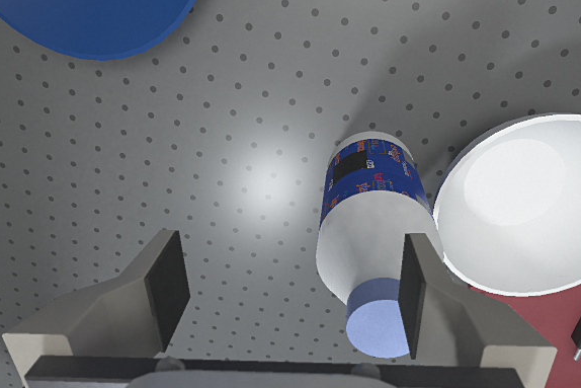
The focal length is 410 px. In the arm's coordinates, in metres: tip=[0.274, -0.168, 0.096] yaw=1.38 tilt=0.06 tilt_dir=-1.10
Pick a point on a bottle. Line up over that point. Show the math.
Bottle: pixel (371, 235)
Where the gripper would land: (323, 110)
Offset right in the image ≈ 0.028 m
Offset up in the image ≈ -0.021 m
Image right, in the arm's axes = (cos(yaw), sin(yaw)) = (cos(1.38), sin(1.38)) = (0.190, 0.982)
Image up, in the arm's axes = (-sin(yaw), cos(yaw)) = (-0.982, 0.190)
Move = offset right · image right + offset up · image up = 0.028 · (0.190, 0.982) + (-0.021) · (-0.982, 0.190) = (0.026, 0.024) m
New position = tip + move = (0.274, -0.168) + (0.026, 0.024) = (0.300, -0.144) m
Distance to move = √(0.026² + 0.024²) = 0.035 m
Lined up before the move (within 0.02 m)? 0.035 ≥ 0.02, so no
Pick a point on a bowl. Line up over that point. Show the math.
Bowl: pixel (544, 203)
Where the gripper would land: (323, 110)
Offset right in the image ≈ 0.150 m
Offset up in the image ≈ -0.060 m
Image right, in the arm's axes = (cos(yaw), sin(yaw)) = (cos(1.38), sin(1.38)) = (0.190, 0.982)
Image up, in the arm's axes = (-sin(yaw), cos(yaw)) = (-0.982, 0.190)
Move = offset right · image right + offset up · image up = 0.150 · (0.190, 0.982) + (-0.060) · (-0.982, 0.190) = (0.087, 0.136) m
New position = tip + move = (0.274, -0.168) + (0.087, 0.136) = (0.361, -0.032) m
Distance to move = √(0.087² + 0.136²) = 0.161 m
Lined up before the move (within 0.02 m)? 0.161 ≥ 0.02, so no
